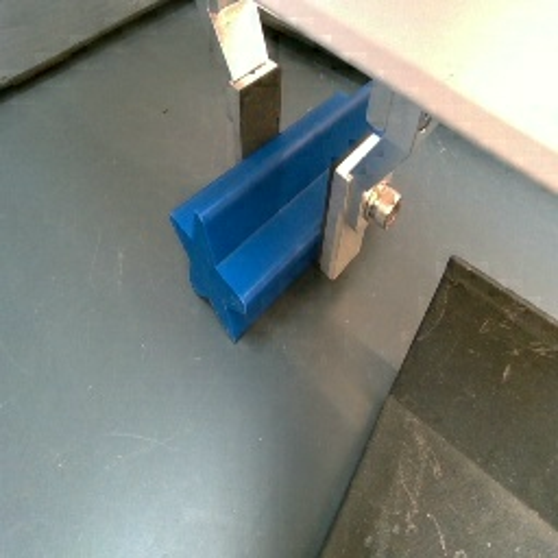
**From this vantage point, how far off is the spot at (x=64, y=458)?
[1] 2.1 in
[2] 4.3 in
[3] 18.7 in
[4] 9.0 in**
[2] 4.3 in

**Is the spot at (x=153, y=151) nearer to the point the photo was taken from than the spot at (x=437, y=304)?
[1] Yes
[2] No**
[2] No

**How far back from the lens is the spot at (x=397, y=498)?
[1] 2.0 in
[2] 1.4 in
[3] 2.8 in
[4] 4.0 in**
[4] 4.0 in

**When you look at this picture and think about how far things are from the camera, which would you say is nearer, the spot at (x=297, y=101) or the spot at (x=210, y=399)?
[1] the spot at (x=297, y=101)
[2] the spot at (x=210, y=399)**
[2] the spot at (x=210, y=399)

**Quick one: depth of the spot at (x=114, y=107)?
[1] 12.9 in
[2] 8.1 in
[3] 20.4 in**
[2] 8.1 in

